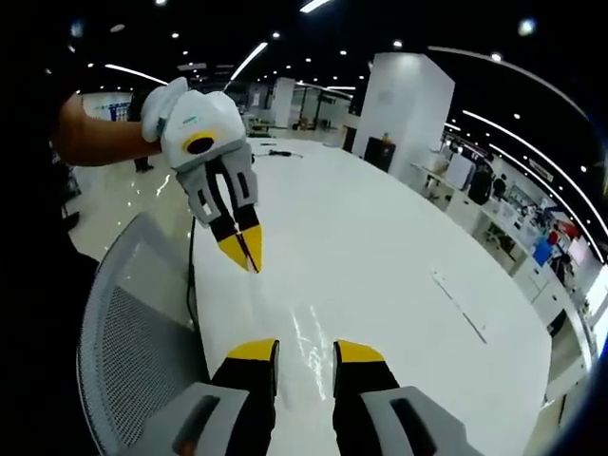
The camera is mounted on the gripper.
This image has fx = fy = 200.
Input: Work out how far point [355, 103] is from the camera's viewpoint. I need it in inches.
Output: Around 122.4in.
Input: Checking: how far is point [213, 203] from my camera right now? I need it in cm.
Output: I'd estimate 18.6cm.
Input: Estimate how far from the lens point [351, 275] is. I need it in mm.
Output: Around 447mm.
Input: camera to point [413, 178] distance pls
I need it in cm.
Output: About 246.7cm from the camera.
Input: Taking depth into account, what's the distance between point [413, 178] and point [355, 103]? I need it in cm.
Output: About 197.2cm, straight-line.
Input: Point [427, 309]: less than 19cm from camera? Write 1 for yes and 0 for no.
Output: 0
